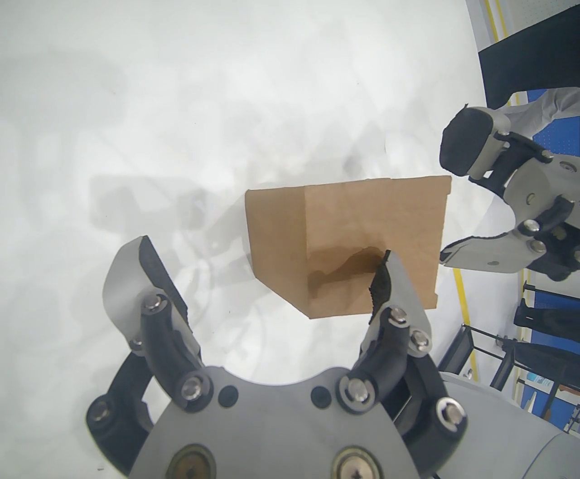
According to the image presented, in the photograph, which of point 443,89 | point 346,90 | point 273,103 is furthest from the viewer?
point 443,89

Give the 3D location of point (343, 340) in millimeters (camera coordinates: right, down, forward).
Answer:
(83, 123, 272)

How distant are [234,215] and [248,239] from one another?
2.4cm

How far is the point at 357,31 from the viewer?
20.7 cm

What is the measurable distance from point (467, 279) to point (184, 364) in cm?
244.6

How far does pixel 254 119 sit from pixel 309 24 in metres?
0.106

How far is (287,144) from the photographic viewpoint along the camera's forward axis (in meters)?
0.189

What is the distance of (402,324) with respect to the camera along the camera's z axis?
0.252ft

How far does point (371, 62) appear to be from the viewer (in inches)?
8.80

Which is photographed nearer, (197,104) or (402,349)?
(402,349)

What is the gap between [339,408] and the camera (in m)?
0.053

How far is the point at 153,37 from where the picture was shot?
0.127 meters

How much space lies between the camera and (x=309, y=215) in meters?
0.114

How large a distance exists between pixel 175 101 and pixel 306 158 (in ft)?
0.374

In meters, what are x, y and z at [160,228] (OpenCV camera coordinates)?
(-0.082, -0.011, 0.149)

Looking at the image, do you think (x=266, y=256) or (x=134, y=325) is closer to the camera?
(x=134, y=325)

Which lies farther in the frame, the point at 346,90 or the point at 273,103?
the point at 346,90

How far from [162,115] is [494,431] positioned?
1.925 ft

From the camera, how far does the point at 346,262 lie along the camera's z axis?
123mm

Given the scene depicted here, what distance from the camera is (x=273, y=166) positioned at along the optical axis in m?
0.186

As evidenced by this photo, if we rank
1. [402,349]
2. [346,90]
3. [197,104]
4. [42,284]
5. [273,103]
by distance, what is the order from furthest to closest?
[346,90] → [273,103] → [197,104] → [42,284] → [402,349]

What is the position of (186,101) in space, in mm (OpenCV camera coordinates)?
(-62, -97, 145)

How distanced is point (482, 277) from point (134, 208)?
9.160 ft
